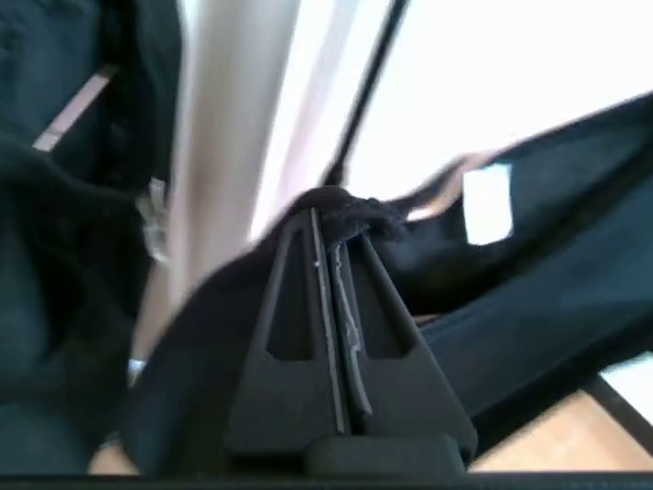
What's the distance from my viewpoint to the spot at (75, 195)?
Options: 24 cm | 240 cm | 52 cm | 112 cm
24 cm

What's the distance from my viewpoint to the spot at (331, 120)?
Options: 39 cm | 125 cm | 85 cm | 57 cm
85 cm

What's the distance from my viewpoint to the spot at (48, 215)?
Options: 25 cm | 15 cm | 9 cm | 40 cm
25 cm

